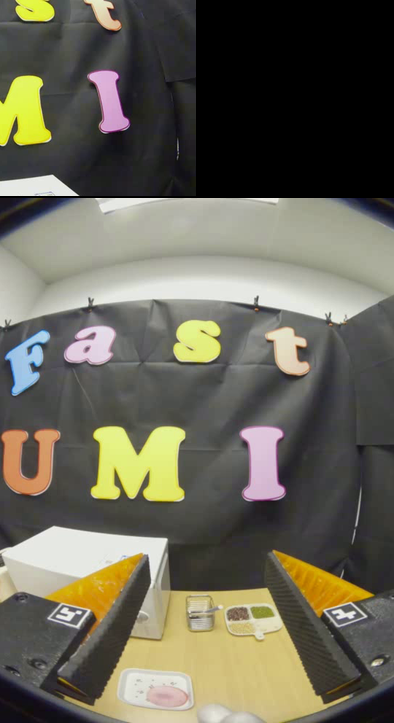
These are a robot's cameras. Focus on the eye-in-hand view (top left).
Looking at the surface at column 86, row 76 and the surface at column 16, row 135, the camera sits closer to the surface at column 16, row 135.
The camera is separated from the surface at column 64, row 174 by 75.4 centimeters.
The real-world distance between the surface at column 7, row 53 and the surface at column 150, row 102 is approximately 72.0 centimeters.
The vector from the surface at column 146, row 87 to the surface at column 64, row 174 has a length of 62.5 centimeters.
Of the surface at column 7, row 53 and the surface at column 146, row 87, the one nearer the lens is the surface at column 7, row 53.
